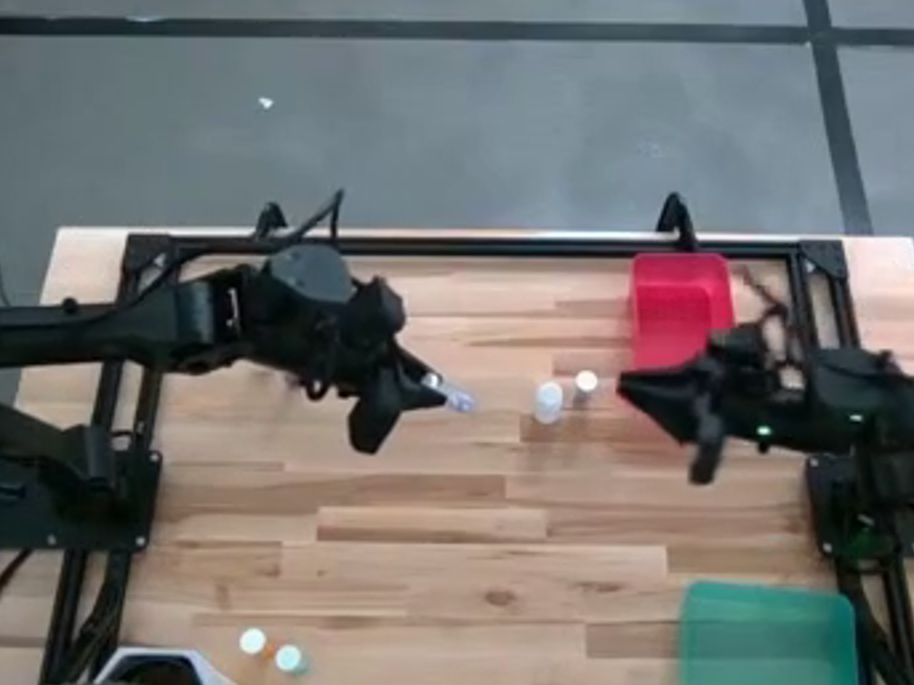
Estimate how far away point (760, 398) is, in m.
0.745
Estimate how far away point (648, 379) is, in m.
0.809
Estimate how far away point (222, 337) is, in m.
0.721
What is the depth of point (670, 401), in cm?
77.0
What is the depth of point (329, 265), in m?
0.722
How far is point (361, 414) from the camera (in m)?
0.760
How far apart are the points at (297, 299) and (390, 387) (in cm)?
12.0
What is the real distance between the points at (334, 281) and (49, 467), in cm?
39.1
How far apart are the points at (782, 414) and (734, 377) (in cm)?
5.7
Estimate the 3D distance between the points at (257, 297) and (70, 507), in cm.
38.4
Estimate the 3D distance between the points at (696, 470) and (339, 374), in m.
0.332
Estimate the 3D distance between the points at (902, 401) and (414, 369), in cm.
45.1
